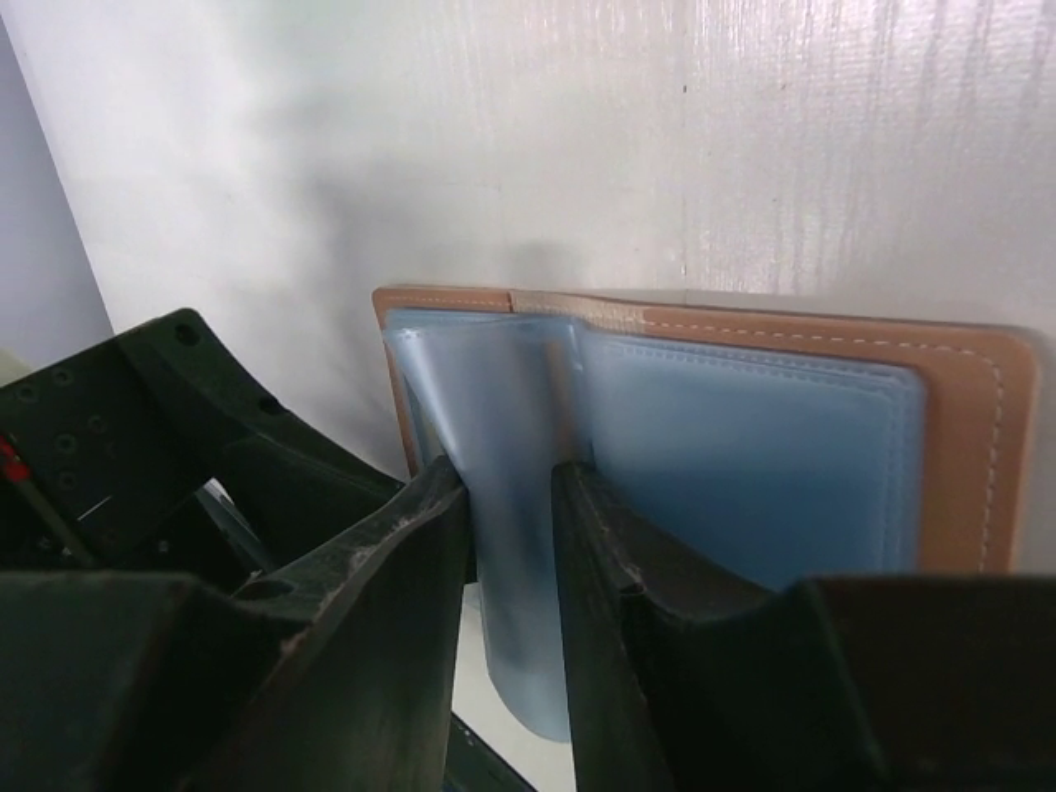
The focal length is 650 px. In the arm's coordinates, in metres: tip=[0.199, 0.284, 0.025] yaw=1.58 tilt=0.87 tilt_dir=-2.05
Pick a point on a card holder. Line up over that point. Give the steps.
Card holder: pixel (974, 446)
Going straight down, the gripper lands at: (557, 447)
Error right in the image ≈ 0.079 m
Error up in the image ≈ 0.039 m
Image right, in the arm's axes = (cos(yaw), sin(yaw)) = (cos(1.58), sin(1.58)) = (-0.009, 1.000)
Image up, in the arm's axes = (-sin(yaw), cos(yaw)) = (-1.000, -0.009)
Move = error right * image right + error up * image up = 0.079 * (-0.009, 1.000) + 0.039 * (-1.000, -0.009) = (-0.040, 0.079) m
New position = tip + move = (0.199, 0.284) + (-0.040, 0.079) = (0.159, 0.363) m
Length of the move = sqrt((-0.040)^2 + 0.079^2) = 0.089 m
Lined up already (within 0.02 m)? 0.089 >= 0.02, so no
